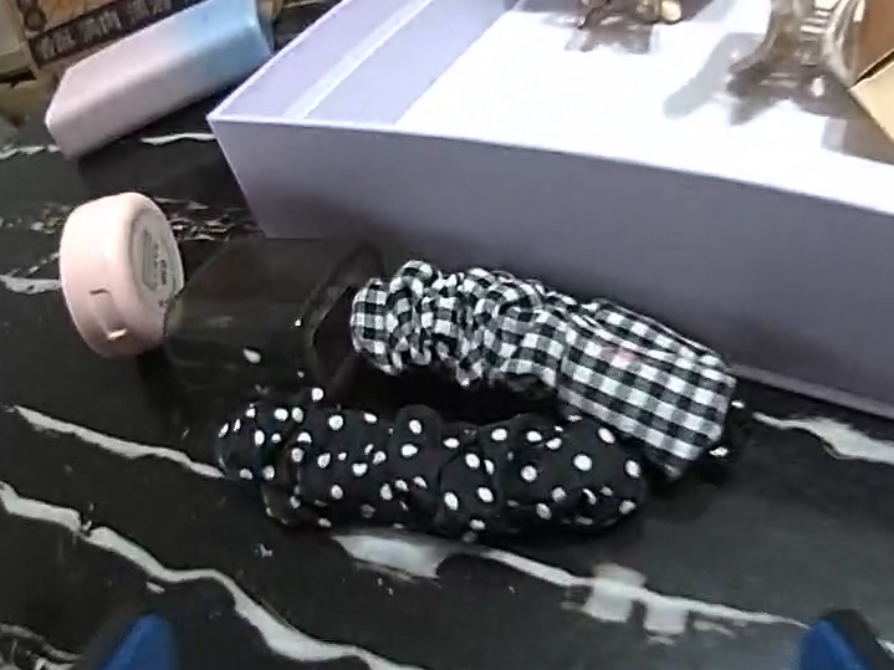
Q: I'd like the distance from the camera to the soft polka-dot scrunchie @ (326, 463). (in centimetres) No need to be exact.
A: about 16 cm
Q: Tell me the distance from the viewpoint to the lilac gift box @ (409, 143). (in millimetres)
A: about 174 mm
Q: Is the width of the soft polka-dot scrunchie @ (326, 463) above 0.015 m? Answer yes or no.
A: yes
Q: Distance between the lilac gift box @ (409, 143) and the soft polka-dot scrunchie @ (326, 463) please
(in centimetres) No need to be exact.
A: about 8 cm
